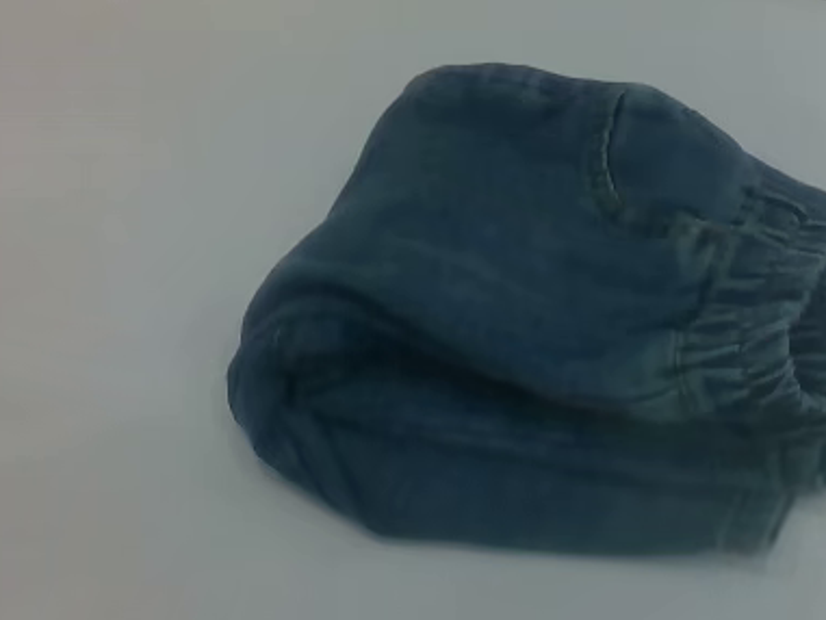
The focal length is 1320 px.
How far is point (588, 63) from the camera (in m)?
0.727
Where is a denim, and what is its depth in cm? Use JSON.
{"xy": [569, 326], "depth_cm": 51.0}
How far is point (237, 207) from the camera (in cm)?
64.6
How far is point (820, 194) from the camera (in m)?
0.628
